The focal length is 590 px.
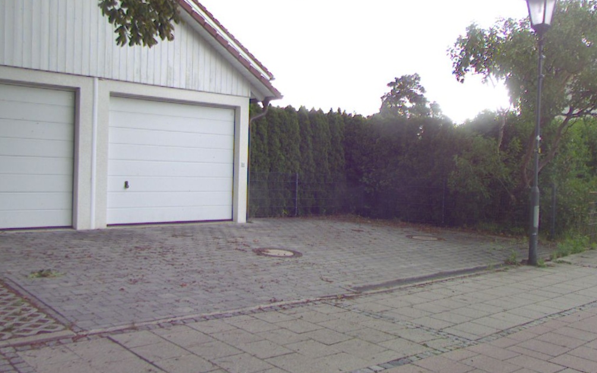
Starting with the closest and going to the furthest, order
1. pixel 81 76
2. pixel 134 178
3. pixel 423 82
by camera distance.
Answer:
pixel 81 76 < pixel 134 178 < pixel 423 82

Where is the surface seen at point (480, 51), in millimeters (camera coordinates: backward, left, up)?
(-13345, -4023, 2885)

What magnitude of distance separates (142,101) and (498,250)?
677 centimetres

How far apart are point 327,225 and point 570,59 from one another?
5448mm

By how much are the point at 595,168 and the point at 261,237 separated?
10182mm

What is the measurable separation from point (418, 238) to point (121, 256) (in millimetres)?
6151

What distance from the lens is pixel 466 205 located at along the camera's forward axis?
1393 cm

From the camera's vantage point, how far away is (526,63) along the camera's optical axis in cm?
1100

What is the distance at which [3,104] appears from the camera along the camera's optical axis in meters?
8.90

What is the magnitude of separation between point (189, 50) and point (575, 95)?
7.01m

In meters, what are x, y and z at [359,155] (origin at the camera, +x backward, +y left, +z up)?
(-16.12, -1.63, 0.82)

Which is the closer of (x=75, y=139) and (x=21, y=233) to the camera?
(x=21, y=233)

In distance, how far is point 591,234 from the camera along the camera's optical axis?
11.9 m

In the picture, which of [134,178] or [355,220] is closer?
[134,178]

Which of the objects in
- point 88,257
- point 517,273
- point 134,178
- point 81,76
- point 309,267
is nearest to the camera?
point 88,257

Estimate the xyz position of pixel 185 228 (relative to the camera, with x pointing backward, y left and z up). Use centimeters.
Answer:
(-1045, 202, -72)

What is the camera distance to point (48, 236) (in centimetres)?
865

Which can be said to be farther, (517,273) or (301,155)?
(301,155)

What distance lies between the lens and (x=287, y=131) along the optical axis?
14.8 metres

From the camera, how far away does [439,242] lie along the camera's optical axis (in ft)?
36.9

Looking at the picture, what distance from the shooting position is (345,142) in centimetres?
1640

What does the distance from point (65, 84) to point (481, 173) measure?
9294 mm

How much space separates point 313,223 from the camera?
12507mm
